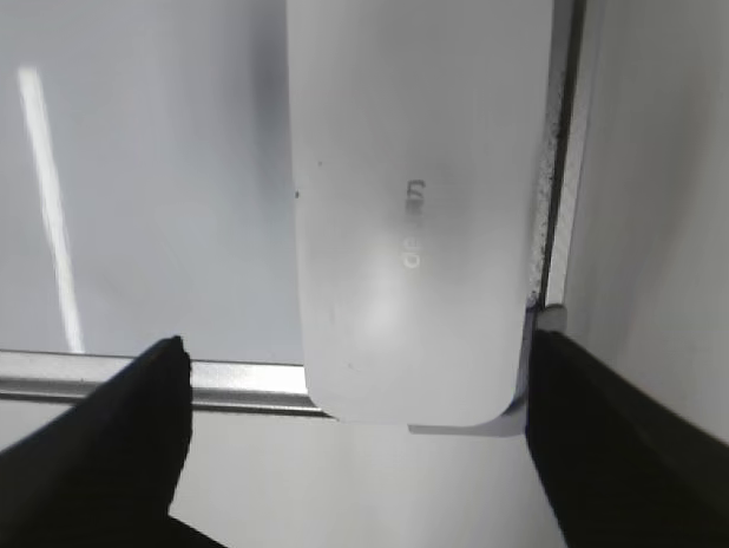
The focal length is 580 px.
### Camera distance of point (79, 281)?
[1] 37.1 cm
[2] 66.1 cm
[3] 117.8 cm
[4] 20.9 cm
[4] 20.9 cm

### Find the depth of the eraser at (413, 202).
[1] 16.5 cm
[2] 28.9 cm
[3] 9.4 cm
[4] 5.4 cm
[1] 16.5 cm

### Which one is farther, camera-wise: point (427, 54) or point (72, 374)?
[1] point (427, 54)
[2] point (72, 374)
[2] point (72, 374)

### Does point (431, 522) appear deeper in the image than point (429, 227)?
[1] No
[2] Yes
[2] Yes

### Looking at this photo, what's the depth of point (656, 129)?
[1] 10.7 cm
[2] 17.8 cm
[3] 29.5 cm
[2] 17.8 cm

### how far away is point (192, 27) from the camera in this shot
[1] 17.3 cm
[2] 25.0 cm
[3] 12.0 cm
[1] 17.3 cm

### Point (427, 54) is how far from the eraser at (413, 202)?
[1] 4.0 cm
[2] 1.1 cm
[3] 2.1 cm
[1] 4.0 cm

